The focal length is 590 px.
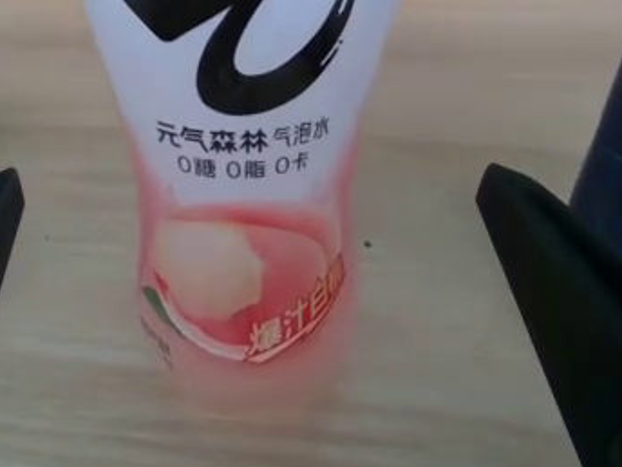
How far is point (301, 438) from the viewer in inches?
6.82

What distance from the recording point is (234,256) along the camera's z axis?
126 mm

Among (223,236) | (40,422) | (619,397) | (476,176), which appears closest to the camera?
(619,397)

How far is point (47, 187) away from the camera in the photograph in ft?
0.814

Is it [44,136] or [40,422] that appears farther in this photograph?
[44,136]

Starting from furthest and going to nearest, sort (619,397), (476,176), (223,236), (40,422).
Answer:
(476,176) → (40,422) → (223,236) → (619,397)

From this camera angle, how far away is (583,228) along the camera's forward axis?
0.106m

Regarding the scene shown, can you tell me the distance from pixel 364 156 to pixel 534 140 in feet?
0.261

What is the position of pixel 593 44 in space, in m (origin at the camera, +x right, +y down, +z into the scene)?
(0.159, -0.109, 0.365)

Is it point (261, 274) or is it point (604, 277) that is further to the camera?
point (261, 274)

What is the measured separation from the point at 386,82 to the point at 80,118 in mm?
162

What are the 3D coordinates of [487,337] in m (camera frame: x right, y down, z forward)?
(0.056, 0.033, 0.205)

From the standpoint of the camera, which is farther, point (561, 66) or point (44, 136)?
point (561, 66)

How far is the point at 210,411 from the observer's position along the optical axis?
17.7 centimetres

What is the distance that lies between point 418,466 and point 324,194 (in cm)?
8.9

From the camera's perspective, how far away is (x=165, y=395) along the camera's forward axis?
17.9 cm

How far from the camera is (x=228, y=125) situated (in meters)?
0.098

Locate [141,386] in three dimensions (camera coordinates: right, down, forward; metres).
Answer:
(-0.052, 0.048, 0.181)

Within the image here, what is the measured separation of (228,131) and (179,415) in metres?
0.107

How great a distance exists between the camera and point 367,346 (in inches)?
7.84

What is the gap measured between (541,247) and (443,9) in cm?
32.6

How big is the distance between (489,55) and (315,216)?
264 mm

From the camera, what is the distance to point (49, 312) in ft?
0.653
